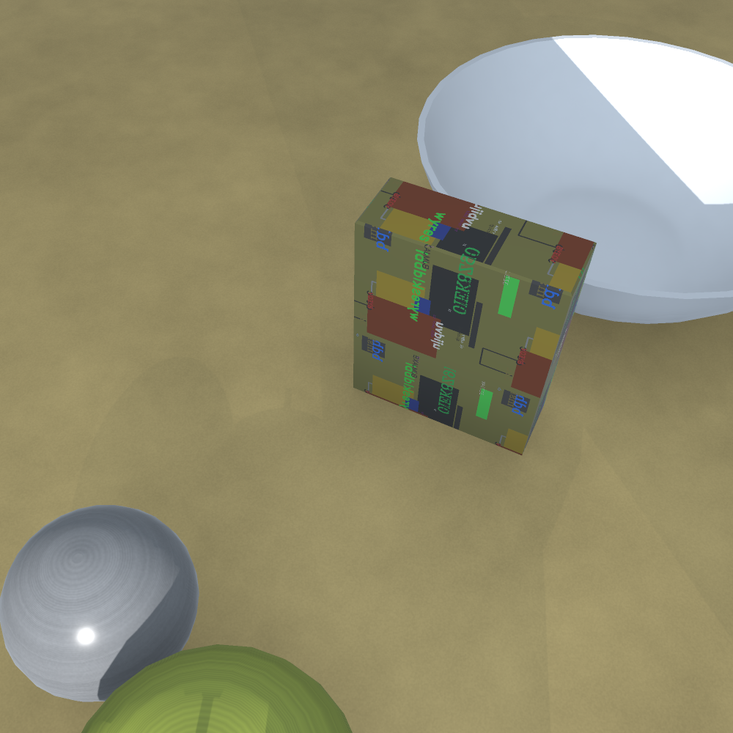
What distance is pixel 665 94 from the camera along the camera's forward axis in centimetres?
40.1

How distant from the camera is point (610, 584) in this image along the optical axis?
273mm

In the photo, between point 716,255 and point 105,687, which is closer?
point 105,687

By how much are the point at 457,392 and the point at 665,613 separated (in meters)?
0.105

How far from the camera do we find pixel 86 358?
333 millimetres

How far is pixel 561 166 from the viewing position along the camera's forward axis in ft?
1.348

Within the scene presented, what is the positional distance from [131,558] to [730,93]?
0.351 metres

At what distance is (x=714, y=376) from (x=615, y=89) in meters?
0.167

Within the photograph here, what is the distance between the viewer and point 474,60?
38.1 centimetres

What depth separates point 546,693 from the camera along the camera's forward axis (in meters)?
0.249

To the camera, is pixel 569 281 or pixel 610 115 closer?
pixel 569 281

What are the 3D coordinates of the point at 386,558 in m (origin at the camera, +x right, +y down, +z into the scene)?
(0.007, 0.068, 0.277)

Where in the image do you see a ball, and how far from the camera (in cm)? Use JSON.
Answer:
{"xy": [97, 600], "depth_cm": 21.0}

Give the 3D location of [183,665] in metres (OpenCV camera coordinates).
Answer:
(-0.045, 0.074, 0.193)

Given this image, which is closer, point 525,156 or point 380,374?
point 380,374

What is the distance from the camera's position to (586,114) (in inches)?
16.17

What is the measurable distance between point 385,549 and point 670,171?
10.01 inches

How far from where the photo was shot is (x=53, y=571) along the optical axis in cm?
21.3
